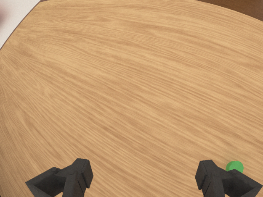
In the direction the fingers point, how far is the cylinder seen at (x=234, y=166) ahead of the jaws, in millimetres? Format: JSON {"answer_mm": 110}
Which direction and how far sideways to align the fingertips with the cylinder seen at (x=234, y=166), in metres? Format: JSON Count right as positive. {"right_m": 0.183}
